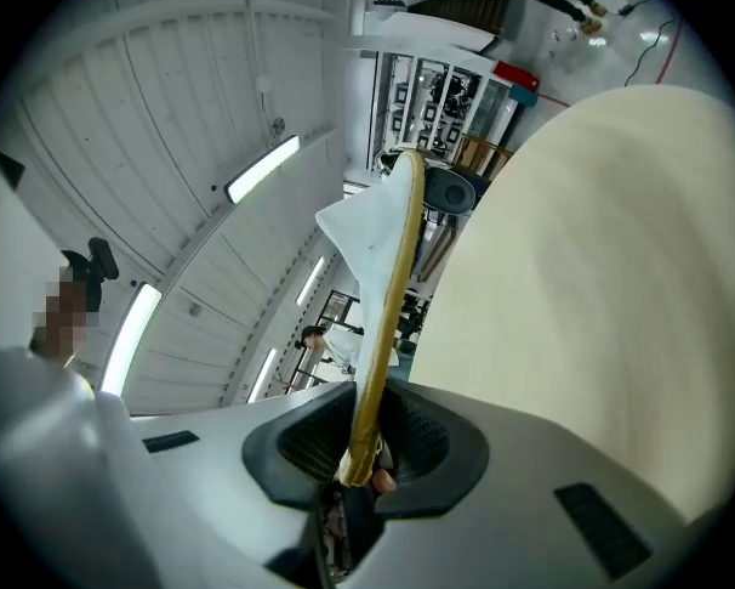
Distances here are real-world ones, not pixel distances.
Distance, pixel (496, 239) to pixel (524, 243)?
Straight line: 123mm.

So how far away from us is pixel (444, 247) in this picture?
Estimated at 3549mm.

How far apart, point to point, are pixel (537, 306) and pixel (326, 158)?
Looks like 4139mm.

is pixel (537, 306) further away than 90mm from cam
yes

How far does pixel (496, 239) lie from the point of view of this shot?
The depth is 399mm.

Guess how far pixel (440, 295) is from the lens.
About 728mm.

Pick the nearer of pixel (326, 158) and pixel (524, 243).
Pixel (524, 243) is closest.

